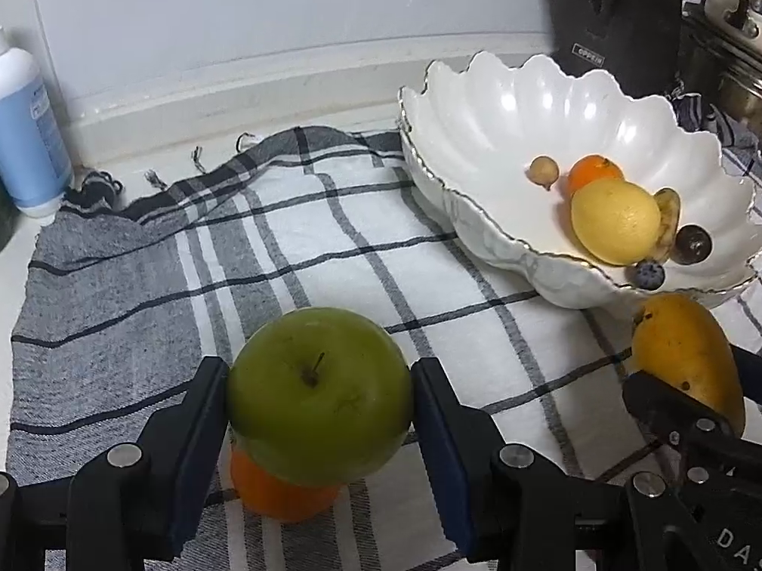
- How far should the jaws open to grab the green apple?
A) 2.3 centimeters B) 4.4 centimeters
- B
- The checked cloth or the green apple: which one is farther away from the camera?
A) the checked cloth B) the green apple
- A
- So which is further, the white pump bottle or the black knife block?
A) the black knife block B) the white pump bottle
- A
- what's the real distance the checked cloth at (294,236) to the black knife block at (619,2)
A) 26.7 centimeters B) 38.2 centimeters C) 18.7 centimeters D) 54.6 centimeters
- B
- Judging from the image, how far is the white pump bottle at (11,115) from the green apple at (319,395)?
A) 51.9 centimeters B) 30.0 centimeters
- B
